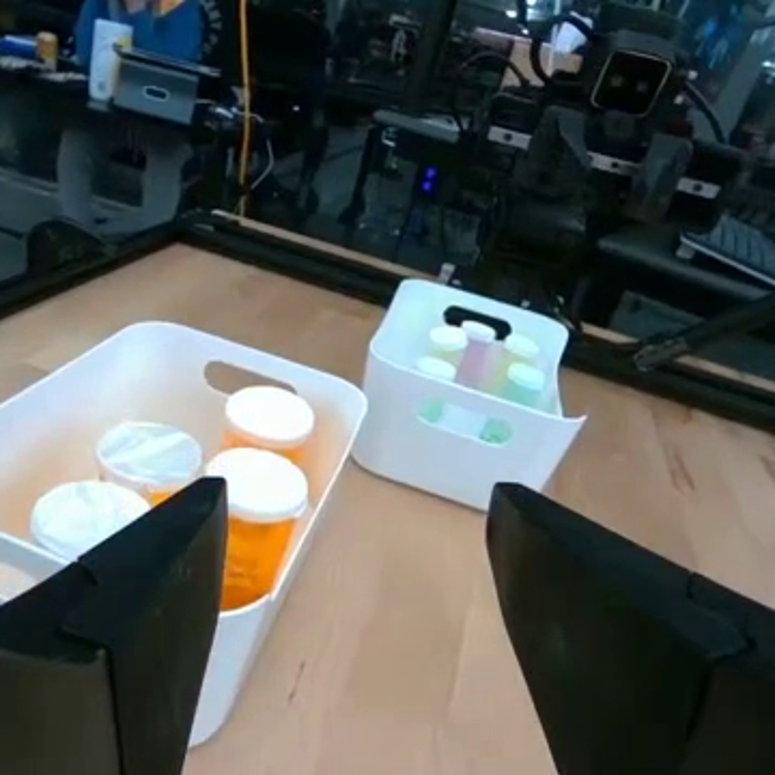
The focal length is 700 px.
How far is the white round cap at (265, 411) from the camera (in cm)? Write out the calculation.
Real size ≈ 4.4 cm
Opposite edges: (233, 395), (308, 433)
Size in pixels = √((308 - 233)² + (433 - 395)²) = 84 px
Depth = focal length × real size / size in pixels = 700 × 4.4 / 84 = 36.7 cm
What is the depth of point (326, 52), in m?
2.466
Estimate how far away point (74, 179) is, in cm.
287.5
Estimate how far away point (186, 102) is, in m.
2.027
